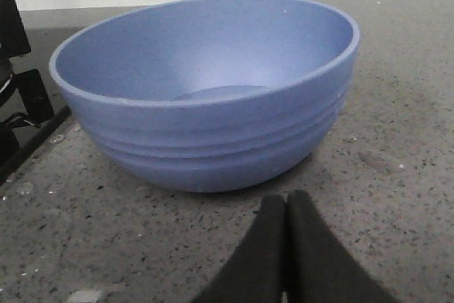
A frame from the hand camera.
The range from the camera to the bowl seen at (210, 90) is 29 centimeters.
The TCP must translate sideways to align with the bowl seen at (210, 90), by 5 centimeters left.
